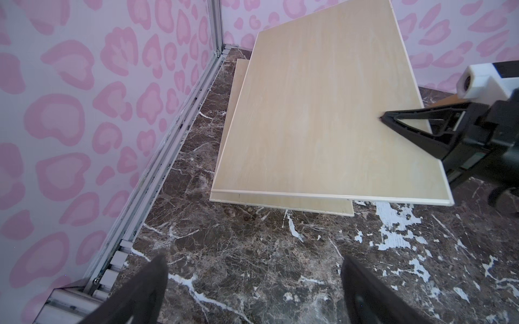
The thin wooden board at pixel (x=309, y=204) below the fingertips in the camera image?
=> No.
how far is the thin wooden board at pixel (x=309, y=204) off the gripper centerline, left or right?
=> Maybe 115 mm to the right.
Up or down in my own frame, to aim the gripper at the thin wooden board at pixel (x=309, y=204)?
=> For pointing at the thin wooden board at pixel (x=309, y=204), the required vertical shift in the tool frame is down.
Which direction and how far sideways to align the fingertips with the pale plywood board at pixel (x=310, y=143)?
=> 85 mm to the right, more or less.
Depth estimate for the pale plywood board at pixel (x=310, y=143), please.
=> The camera is 270 mm from the pale plywood board at pixel (x=310, y=143).
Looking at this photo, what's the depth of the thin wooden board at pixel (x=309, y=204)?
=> Around 376 mm.
